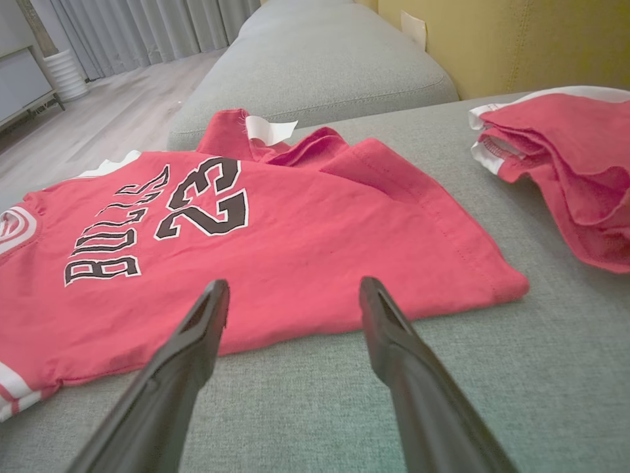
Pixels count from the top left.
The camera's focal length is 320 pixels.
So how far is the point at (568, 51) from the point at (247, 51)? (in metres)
~0.722 metres.
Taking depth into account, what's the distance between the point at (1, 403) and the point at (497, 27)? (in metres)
~0.682 metres.
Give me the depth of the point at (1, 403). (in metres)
~0.149 metres.
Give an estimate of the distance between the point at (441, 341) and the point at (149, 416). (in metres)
~0.143 metres.
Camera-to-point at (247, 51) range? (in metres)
~0.895 metres.
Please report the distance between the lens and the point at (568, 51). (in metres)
~0.468 metres.
